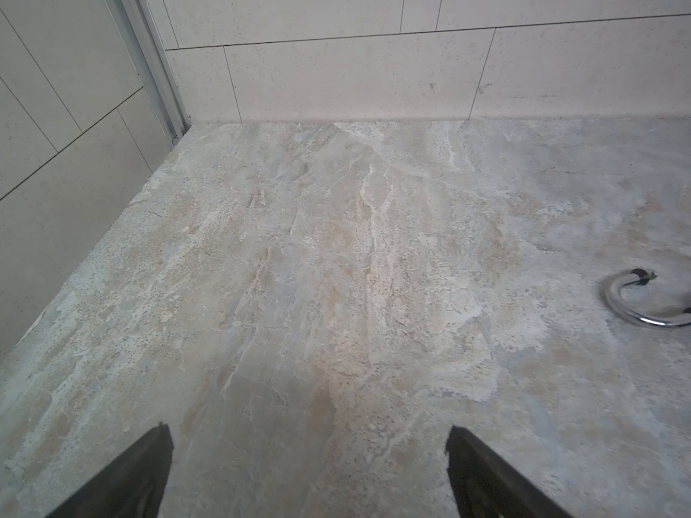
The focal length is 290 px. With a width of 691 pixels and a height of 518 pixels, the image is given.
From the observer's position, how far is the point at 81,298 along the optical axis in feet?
0.661

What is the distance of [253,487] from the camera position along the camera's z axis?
0.133 meters

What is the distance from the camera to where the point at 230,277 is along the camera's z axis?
216mm

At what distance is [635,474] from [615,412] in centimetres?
2.6

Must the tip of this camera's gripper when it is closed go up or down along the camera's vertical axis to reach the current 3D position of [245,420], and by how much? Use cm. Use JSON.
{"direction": "down", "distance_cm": 2.9}

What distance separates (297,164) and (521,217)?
8.39 inches

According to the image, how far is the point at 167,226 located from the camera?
0.254 meters

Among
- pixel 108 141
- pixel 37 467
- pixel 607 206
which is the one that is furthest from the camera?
pixel 108 141

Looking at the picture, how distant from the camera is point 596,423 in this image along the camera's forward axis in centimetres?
16.1

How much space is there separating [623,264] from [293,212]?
9.70 inches

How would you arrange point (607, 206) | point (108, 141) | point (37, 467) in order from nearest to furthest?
point (37, 467)
point (607, 206)
point (108, 141)

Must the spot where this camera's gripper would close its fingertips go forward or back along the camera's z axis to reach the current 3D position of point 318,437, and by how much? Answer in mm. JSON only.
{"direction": "forward", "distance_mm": 59}

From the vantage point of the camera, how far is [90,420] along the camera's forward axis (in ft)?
0.484

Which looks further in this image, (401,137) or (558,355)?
(401,137)

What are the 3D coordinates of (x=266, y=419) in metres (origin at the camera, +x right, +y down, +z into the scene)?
(-0.044, 0.084, 0.153)

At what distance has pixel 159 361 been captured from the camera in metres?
0.172

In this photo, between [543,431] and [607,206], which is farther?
[607,206]

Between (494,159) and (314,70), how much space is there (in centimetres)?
23.6

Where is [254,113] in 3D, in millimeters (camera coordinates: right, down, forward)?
(-135, -196, 416)

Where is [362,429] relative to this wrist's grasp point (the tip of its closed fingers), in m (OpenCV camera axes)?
(0.022, 0.029, 0.062)

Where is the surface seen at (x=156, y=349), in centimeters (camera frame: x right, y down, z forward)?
(-12.7, 5.7, 17.7)

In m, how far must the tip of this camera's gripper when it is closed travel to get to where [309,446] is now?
0.067

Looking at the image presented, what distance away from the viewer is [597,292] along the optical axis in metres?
0.213

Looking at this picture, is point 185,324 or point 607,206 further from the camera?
point 607,206

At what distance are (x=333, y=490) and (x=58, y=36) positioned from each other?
16.96 inches

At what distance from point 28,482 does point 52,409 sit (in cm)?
3.6

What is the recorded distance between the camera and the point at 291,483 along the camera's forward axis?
13.5 cm
